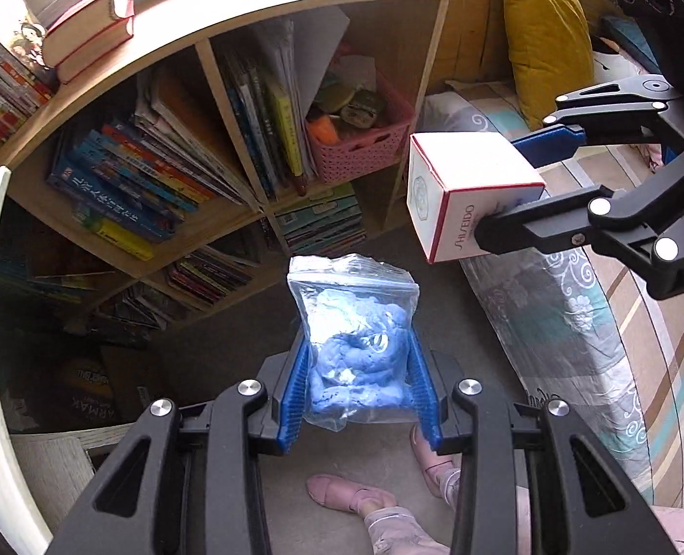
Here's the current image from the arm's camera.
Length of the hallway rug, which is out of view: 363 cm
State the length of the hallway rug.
363 cm
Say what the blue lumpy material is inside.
A clear zip bag
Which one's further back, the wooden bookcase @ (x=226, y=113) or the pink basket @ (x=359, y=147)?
pink basket
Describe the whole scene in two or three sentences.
Black gripper jaws with blue pads hold a clear zip bag of blue, lumpy material, while another gripper at the right holds a white box with red edges. Behind them is a curved wooden bookcase filled with books and a pink basket, next to a bed with a patterned cover. A person's feet in pink shoes are visible on the grey floor below.
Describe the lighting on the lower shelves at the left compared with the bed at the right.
The lower shelves are darker
